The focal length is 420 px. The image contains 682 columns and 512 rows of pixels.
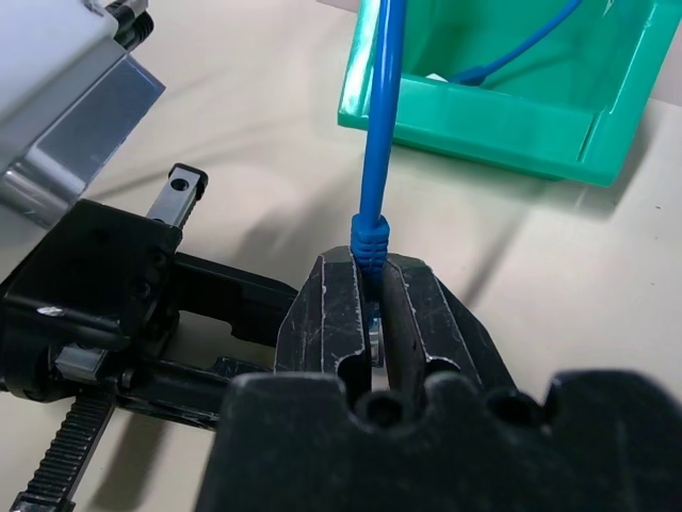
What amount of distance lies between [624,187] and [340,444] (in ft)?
0.627

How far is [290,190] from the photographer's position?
192mm

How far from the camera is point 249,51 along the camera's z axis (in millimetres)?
256

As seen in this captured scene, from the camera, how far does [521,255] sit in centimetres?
16.8

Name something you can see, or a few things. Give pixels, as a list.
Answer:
- thin blue cable [375,149]

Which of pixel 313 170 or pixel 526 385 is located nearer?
pixel 526 385

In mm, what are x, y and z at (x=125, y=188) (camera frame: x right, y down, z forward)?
(-95, -31, 195)

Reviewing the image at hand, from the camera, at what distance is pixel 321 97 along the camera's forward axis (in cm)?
22.8

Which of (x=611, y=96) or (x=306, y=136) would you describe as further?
(x=306, y=136)

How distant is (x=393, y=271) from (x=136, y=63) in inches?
2.61

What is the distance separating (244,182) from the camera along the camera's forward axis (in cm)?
19.5

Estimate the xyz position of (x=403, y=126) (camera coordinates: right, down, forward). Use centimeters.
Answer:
(2.8, -5.2, 17.1)

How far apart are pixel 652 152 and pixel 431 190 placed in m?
0.105

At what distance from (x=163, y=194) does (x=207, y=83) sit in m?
0.119

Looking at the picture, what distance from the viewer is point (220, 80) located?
0.240 m

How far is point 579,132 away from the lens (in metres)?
0.156

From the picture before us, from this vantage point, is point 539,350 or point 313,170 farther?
point 313,170

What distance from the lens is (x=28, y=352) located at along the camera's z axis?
10.3 cm
